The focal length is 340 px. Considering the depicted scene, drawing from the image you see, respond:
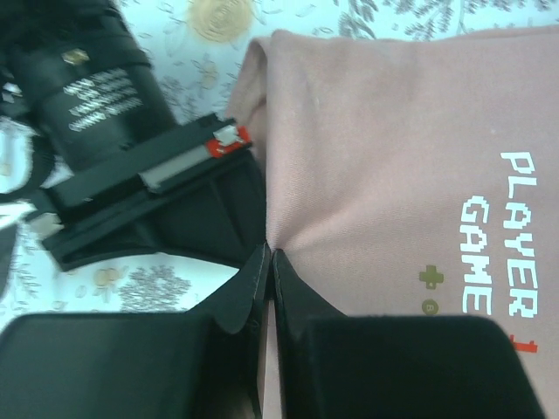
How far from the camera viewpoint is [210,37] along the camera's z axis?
23.0 centimetres

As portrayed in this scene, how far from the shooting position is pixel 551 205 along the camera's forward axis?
0.533 ft

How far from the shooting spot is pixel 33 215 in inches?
4.99

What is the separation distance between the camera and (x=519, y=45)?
186mm

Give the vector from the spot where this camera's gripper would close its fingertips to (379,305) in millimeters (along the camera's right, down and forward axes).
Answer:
(50, 24, 6)

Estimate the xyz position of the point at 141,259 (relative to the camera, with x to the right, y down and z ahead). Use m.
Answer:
(-0.087, 0.031, 0.226)

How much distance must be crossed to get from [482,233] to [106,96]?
179 mm

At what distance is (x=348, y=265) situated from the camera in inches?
6.10

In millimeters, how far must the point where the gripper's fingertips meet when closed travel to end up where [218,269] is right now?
80

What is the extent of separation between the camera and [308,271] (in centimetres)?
15.4

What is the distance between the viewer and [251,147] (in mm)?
161

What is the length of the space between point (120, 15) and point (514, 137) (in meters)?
0.199

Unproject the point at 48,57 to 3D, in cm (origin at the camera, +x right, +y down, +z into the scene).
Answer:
(-8.9, -6.2, 13.4)

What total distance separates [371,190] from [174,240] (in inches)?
3.82

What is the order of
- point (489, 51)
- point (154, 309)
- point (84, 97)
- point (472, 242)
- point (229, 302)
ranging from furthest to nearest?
point (154, 309)
point (489, 51)
point (472, 242)
point (84, 97)
point (229, 302)

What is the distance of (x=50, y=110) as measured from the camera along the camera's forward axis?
13.9cm

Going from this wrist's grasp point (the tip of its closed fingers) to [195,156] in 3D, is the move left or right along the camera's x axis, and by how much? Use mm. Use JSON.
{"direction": "left", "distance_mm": 32}

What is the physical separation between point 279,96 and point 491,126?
109mm

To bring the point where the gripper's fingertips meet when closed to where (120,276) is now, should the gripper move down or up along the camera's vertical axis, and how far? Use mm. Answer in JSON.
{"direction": "down", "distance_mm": 24}

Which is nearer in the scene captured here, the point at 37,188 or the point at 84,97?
the point at 84,97

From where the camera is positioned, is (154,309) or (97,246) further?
(154,309)

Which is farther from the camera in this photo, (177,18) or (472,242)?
(177,18)

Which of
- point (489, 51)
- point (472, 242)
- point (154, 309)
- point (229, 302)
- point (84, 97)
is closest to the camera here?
point (229, 302)

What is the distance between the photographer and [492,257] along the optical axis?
0.159m

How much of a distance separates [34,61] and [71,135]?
1.22 inches

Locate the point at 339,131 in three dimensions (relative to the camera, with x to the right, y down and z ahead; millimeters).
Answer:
(32, -39, 165)

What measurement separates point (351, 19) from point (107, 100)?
16.3cm
